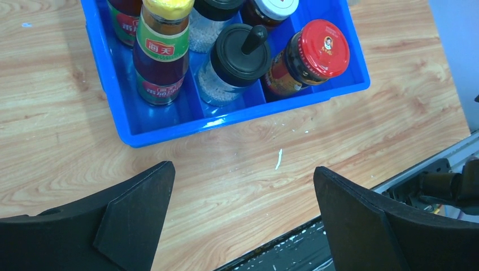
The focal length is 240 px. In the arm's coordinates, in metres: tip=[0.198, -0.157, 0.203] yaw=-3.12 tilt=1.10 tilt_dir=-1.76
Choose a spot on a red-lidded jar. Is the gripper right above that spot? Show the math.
Red-lidded jar: pixel (312, 61)
Going straight down, the gripper lands at: (189, 175)
Offset right in the picture ~ 0.094 m
Offset up in the picture ~ 0.114 m
Picture right, in the arm's axes = (cos(yaw), sin(yaw)) = (cos(-3.12), sin(-3.12)) = (-1.000, -0.022)
Picture up, in the arm's axes = (-sin(yaw), cos(yaw)) = (0.022, -1.000)
Move = offset right * picture right + offset up * picture up = 0.094 * (-1.000, -0.022) + 0.114 * (0.022, -1.000) = (-0.091, -0.116) m
New position = tip + move = (0.198, -0.157) + (-0.091, -0.116) = (0.107, -0.273) m
Distance to move = sqrt((-0.091)**2 + (-0.116)**2) = 0.147 m
Lined up (within 0.02 m)? 0.147 >= 0.02, so no
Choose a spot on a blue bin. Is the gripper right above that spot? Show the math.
Blue bin: pixel (148, 124)
Going straight down, the gripper lands at: (189, 175)
Offset right in the picture ~ -0.057 m
Offset up in the picture ~ 0.062 m
Picture right, in the arm's axes = (cos(yaw), sin(yaw)) = (cos(-3.12), sin(-3.12)) = (-1.000, -0.022)
Picture up, in the arm's axes = (-sin(yaw), cos(yaw)) = (0.022, -1.000)
Move = offset right * picture right + offset up * picture up = -0.057 * (-1.000, -0.022) + 0.062 * (0.022, -1.000) = (0.058, -0.061) m
New position = tip + move = (0.198, -0.157) + (0.058, -0.061) = (0.256, -0.218) m
Distance to move = sqrt(0.058**2 + (-0.061)**2) = 0.084 m
Lined up (within 0.02 m)? 0.084 >= 0.02, so no
